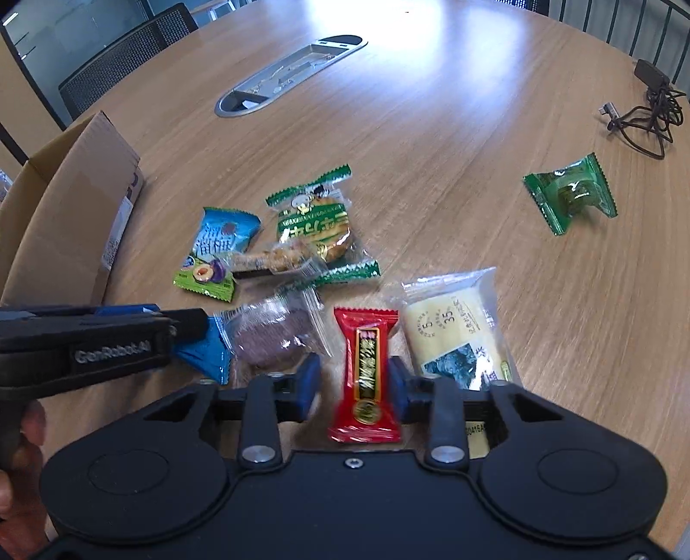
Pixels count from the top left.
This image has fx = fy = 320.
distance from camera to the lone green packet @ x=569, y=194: 18.1 centimeters.
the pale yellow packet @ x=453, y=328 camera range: 14.9 centimeters.
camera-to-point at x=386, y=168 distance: 23.5 centimeters.
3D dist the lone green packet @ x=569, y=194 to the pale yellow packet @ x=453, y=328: 13.6 centimeters.
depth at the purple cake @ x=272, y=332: 16.4 centimeters.
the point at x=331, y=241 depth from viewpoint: 18.4 centimeters.
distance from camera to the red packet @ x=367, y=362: 13.9 centimeters.
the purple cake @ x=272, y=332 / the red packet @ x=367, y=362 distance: 5.5 centimeters.
